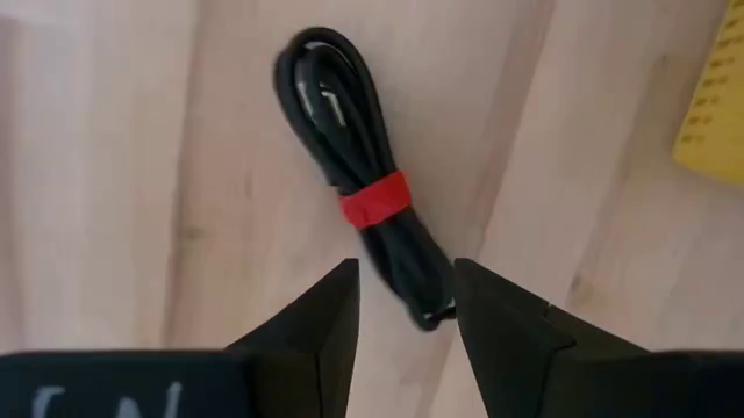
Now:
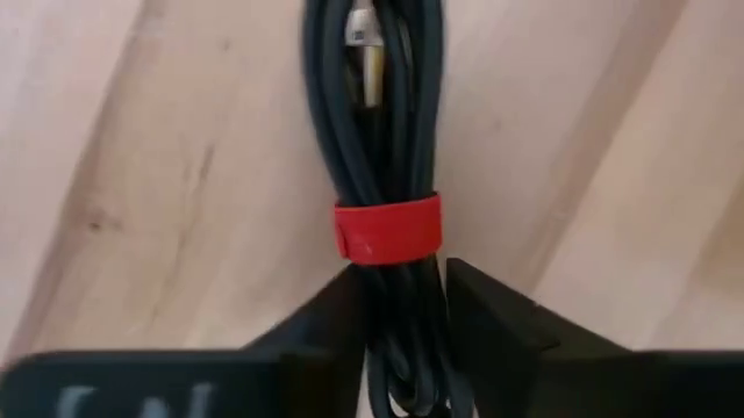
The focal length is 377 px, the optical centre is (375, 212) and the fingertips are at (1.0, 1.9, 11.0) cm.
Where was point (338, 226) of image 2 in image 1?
[344, 210]
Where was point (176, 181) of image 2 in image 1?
[232, 199]
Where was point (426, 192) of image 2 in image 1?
[390, 169]
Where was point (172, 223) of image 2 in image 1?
[235, 225]
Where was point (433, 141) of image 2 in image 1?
[386, 136]
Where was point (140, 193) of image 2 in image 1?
[212, 211]
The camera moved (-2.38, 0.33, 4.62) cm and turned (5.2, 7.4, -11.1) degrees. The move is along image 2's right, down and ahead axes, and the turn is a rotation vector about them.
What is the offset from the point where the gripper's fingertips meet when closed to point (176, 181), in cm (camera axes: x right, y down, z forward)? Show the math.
In image 1: (232, 199)
Lens distortion: small
With the camera's turn undone = (232, 199) rotated by (-5.2, -7.4, 11.1) degrees = (176, 200)
Shift in y = 200 - 181 = 19 px
Pixels from centre = 200 - 212 = -12 px
Depth = (focal length * move down - pixels from centre * move ahead) / shift = (377 * 0.33 - (-12) * 4.62) / 19 = (124.41 - (-55.44)) / 19 = 179.85 / 19 = 9.5 cm
Right of the camera = (x - centre x) * depth / focal length = (176 - 375) * 9.5 / 377 = -5.0 cm
Down from the camera = (y - centre y) * depth / focal length = (181 - 212) * 9.5 / 377 = -0.8 cm
Offset = (right, down, depth) - fingertips = (-5.0, -0.8, 9.5) - (1.0, 1.9, 11.0) = (-6.0, -2.7, -1.5) cm
Between the fingers? no
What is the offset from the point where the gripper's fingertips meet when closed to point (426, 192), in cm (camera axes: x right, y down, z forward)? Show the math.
In image 1: (390, 169)
Lens distortion: small
With the camera's turn undone = (390, 169) rotated by (-5.2, -7.4, 11.1) degrees = (346, 202)
Shift in x = 346 - 426 = -80 px
Pixels from centre = 346 - 375 = -29 px
Depth = (focal length * move right - pixels from centre * move ahead) / shift = (377 * (-2.38) - (-29) * 4.62) / (-80) = (-897.26 - (-133.98)) / (-80) = -763.28 / (-80) = 9.5 cm
Right of the camera = (x - centre x) * depth / focal length = (426 - 375) * 9.5 / 377 = 1.3 cm
Down from the camera = (y - centre y) * depth / focal length = (192 - 212) * 9.5 / 377 = -0.5 cm
Offset = (right, down, depth) - fingertips = (1.3, -0.5, 9.5) - (1.0, 1.9, 11.0) = (0.3, -2.4, -1.5) cm
Between the fingers? no
